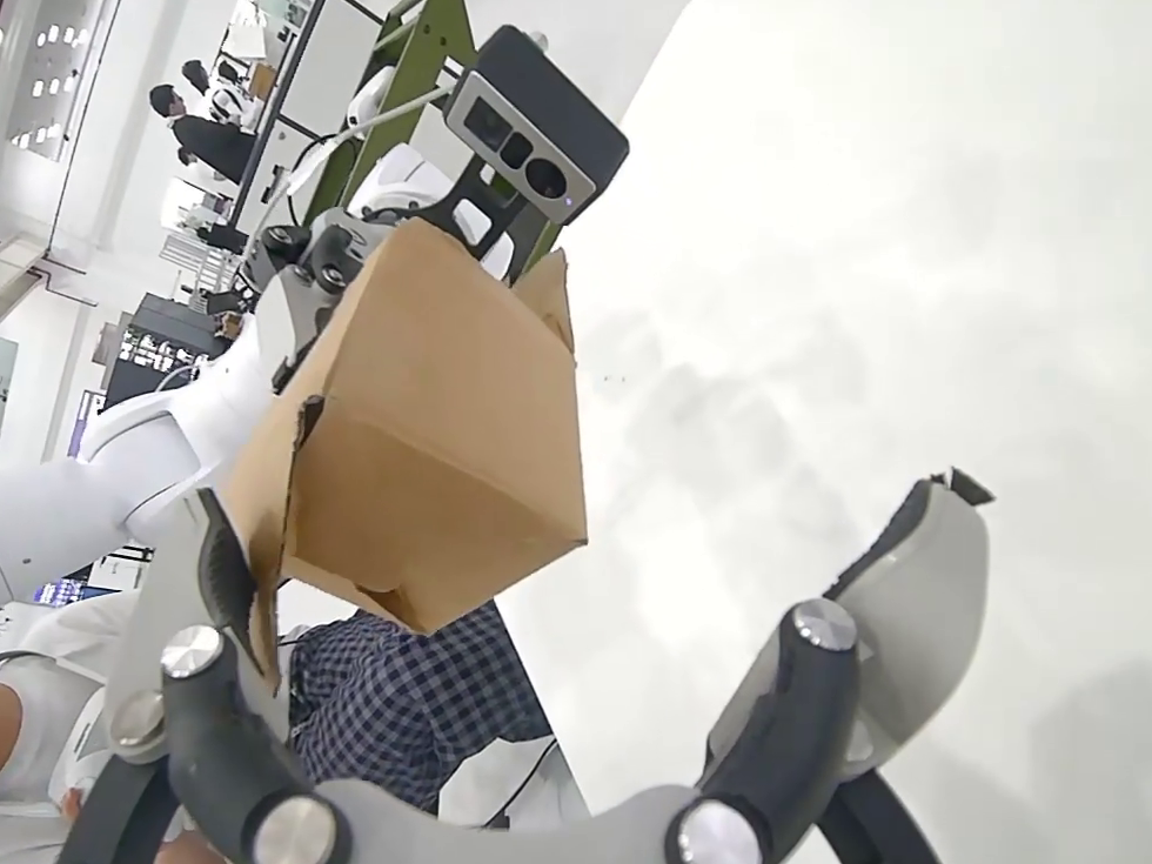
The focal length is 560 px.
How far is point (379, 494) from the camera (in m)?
0.14
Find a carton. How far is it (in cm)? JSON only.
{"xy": [440, 434], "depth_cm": 13.9}
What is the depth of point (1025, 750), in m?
0.23
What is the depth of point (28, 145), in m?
4.94
